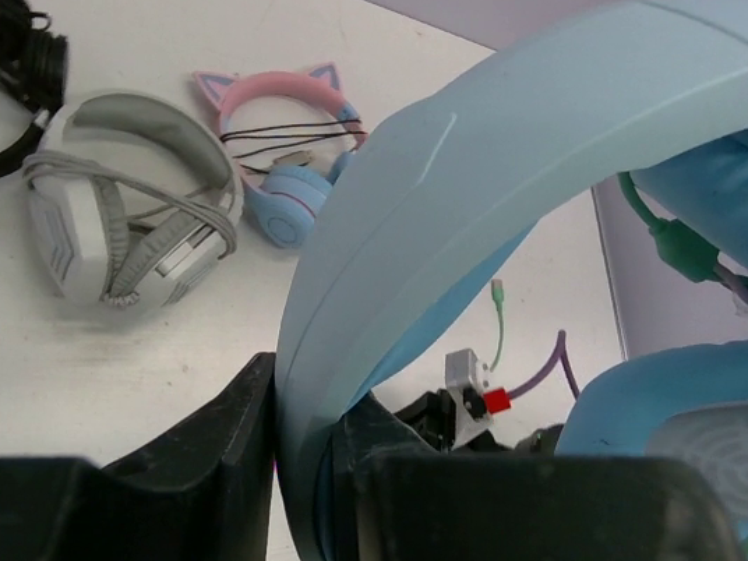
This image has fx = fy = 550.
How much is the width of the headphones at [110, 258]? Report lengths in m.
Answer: 0.184 metres
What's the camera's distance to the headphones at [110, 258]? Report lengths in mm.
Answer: 415 millimetres
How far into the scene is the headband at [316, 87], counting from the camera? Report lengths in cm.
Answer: 61.6 centimetres
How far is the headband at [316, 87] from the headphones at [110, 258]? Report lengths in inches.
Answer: 12.9 inches
